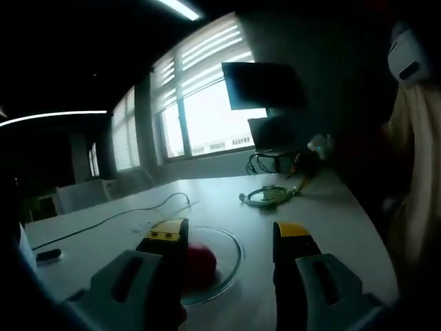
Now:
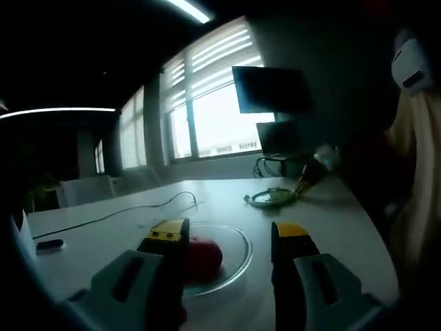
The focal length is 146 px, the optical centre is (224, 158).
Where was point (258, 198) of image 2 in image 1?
[254, 197]
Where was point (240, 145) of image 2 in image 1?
[233, 141]
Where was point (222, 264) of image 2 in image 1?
[217, 269]
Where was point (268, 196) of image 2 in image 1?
[263, 194]
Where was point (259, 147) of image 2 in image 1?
[252, 143]
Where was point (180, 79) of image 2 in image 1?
[170, 78]
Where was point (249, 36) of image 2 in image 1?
[238, 31]
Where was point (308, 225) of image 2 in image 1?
[307, 225]
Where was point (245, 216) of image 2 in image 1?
[241, 215]
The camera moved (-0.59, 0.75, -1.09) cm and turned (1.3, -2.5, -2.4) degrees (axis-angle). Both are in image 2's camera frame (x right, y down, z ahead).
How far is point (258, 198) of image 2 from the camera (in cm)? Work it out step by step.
In image 1: (254, 197)
Lens distortion: small
Corrected for the turn = (254, 197) rotated by (-1.3, 2.5, 2.4) degrees = (259, 202)
Disparity in y = 202 - 198 = 4 px, too small to triangulate
Estimated depth ~ 50.7 cm
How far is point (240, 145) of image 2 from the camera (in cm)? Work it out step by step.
In image 1: (233, 141)
Lens distortion: small
Corrected for the turn = (233, 141) rotated by (-1.3, 2.5, 2.4) degrees = (240, 145)
Disparity in x = 240 - 240 = 0 px, too small to triangulate
Estimated depth ~ 156.7 cm
